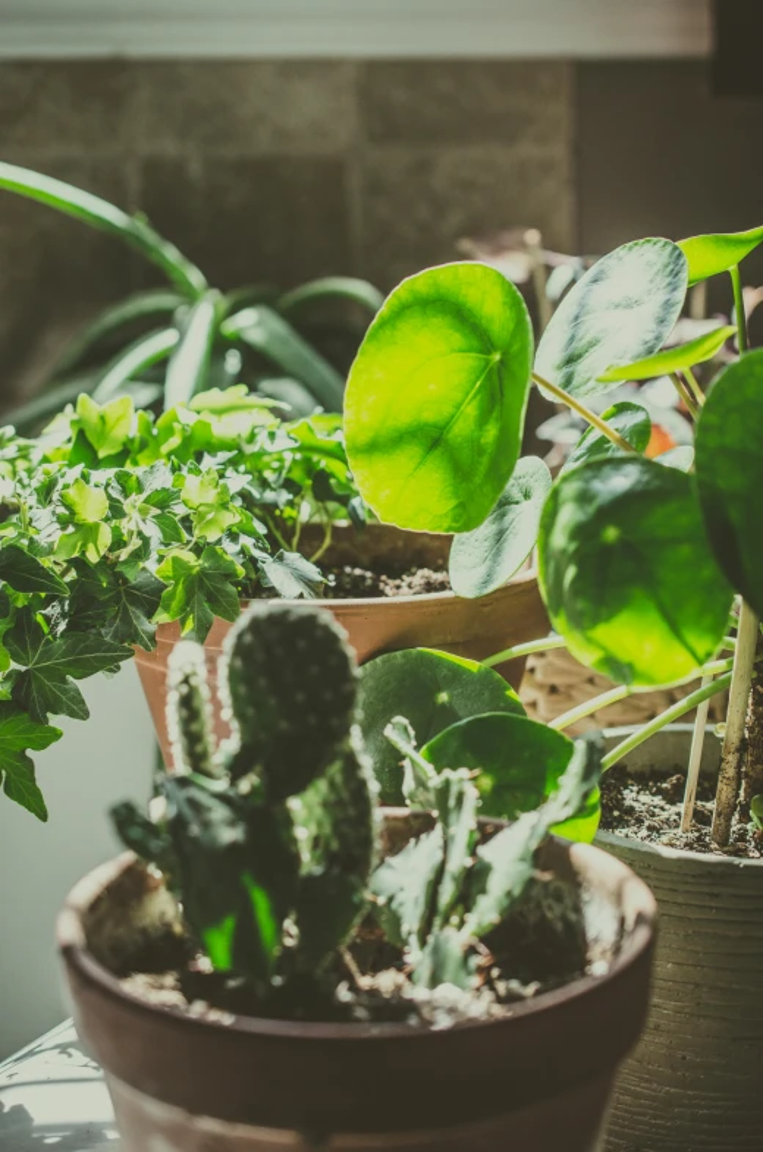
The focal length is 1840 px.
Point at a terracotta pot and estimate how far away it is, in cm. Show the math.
Position in the image: (363, 1063)
Opposite edges: (90, 1045), (636, 1036)
Apparent size = √((636 − 90)² + (1045 − 1036)²) = 546 px
True size ≈ 11.6 cm
Distance from the camera = focal length × true size ÷ apparent size = 1840 × 11.6 ÷ 546 = 39.1 cm
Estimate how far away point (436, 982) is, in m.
0.427
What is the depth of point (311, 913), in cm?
42.2
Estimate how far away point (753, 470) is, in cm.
44.2
